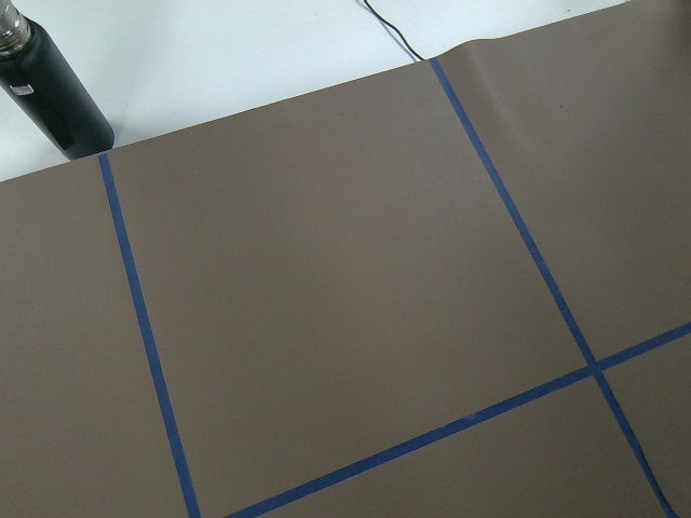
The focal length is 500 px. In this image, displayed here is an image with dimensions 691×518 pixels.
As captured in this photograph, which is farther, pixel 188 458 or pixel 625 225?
pixel 625 225

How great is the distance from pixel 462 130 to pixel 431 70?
8.9 centimetres

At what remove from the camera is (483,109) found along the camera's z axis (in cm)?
59.3

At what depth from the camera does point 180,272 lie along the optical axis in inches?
20.05

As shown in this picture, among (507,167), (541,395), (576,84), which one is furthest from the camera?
(576,84)

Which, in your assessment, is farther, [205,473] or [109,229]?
[109,229]

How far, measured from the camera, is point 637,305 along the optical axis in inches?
20.40

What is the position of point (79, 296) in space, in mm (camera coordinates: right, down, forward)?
(-264, 34, 497)

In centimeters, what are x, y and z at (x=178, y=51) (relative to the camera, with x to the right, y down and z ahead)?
(-24.2, -30.5, 72.6)

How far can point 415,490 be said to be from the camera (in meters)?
0.452

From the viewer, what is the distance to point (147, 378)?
0.473 meters

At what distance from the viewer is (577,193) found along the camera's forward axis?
0.560 metres

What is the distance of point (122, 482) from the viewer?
44.2 centimetres

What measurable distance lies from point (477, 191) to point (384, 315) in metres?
0.177

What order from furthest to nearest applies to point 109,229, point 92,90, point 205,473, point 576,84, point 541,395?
point 92,90
point 576,84
point 109,229
point 541,395
point 205,473

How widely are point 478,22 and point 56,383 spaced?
2.441ft

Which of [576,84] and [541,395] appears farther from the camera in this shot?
[576,84]

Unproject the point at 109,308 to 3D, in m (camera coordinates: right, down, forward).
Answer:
(-0.233, 0.045, 0.494)

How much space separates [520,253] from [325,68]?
399mm

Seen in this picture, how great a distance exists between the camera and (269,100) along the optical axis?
70.7 cm

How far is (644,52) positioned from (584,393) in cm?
44.4

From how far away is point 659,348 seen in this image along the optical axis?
1.651 feet

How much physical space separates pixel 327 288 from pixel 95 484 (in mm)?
272
